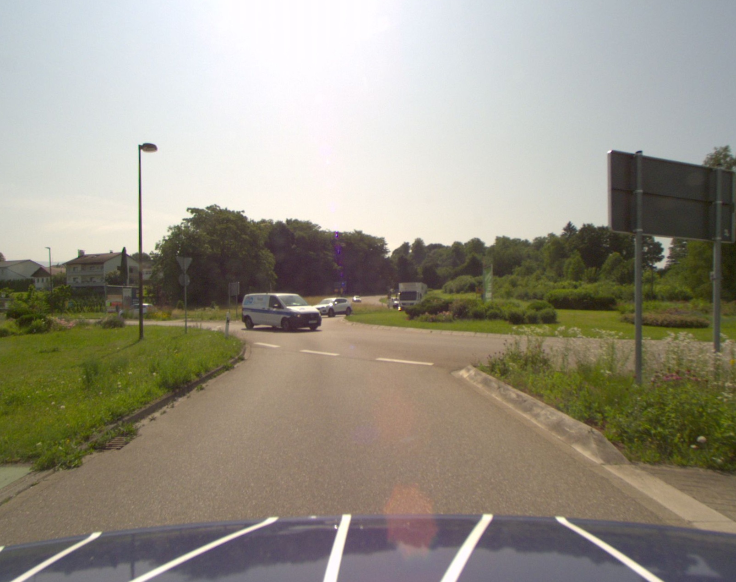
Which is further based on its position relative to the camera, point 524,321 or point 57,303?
point 57,303

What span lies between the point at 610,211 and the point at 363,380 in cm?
523

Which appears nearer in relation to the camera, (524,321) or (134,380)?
(134,380)

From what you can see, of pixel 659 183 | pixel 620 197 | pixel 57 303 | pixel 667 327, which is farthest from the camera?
pixel 57 303

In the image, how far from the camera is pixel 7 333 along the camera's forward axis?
18.2 meters

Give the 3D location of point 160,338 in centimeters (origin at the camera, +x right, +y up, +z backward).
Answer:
(-922, -211, -1780)

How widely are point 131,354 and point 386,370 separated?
30.7 feet

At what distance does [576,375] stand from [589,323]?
48.8 ft

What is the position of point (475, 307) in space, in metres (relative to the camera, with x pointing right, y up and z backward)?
(5.71, -0.95, -22.83)

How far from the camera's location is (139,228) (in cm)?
1681

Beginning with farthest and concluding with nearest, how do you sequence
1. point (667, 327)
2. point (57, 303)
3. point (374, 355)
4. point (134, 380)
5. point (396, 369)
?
point (57, 303), point (667, 327), point (374, 355), point (396, 369), point (134, 380)

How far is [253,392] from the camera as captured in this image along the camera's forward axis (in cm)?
747

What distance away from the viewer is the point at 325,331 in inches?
824

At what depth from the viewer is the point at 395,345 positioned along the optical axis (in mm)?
14216

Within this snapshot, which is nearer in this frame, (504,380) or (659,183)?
(659,183)

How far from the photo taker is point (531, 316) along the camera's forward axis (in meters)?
20.4

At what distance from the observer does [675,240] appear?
6223 mm

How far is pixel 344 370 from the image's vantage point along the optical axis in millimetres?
9840

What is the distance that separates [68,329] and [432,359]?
773 inches

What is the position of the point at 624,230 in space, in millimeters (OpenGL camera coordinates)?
(3431, 803, -5870)

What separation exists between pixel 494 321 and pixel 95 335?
1942 cm

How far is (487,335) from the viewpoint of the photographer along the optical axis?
1703 cm

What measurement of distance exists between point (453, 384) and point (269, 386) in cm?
361
